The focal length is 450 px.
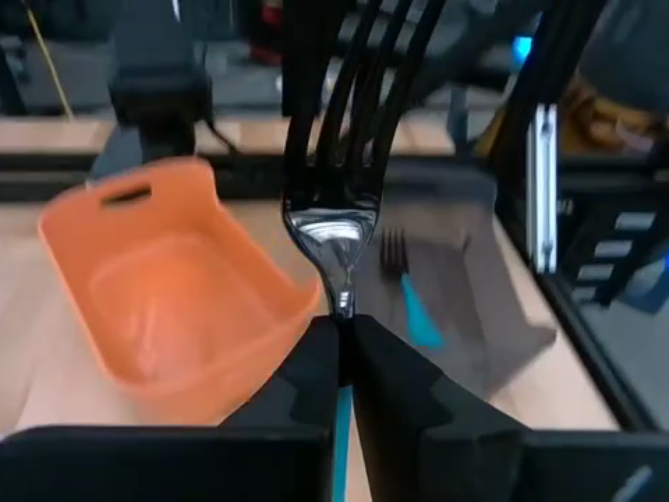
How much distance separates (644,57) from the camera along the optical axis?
94.2 cm

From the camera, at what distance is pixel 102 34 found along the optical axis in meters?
2.888

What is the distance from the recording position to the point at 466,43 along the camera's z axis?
0.402m

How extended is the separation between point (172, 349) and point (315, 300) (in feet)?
0.433

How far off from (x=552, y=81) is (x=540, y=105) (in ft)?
0.078

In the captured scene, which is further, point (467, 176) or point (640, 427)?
point (467, 176)

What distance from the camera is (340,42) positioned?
0.098 meters

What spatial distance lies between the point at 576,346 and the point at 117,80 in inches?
17.43

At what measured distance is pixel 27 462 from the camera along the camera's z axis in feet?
0.109

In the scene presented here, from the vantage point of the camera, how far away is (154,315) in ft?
1.180

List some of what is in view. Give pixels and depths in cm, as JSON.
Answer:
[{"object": "grey tray", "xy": [441, 301], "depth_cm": 40.5}, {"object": "fork", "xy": [339, 239], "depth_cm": 10.8}, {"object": "orange bin", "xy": [172, 285], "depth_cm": 38.4}]

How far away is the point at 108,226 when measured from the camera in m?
0.371

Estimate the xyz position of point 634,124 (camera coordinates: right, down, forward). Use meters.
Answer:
(0.575, -0.242, 0.911)

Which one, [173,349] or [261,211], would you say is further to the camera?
[261,211]

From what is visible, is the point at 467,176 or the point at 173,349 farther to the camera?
the point at 467,176

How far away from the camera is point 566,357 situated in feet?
1.247

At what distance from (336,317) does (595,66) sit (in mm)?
1113

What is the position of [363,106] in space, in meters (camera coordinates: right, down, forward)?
(0.006, -0.032, 0.102)
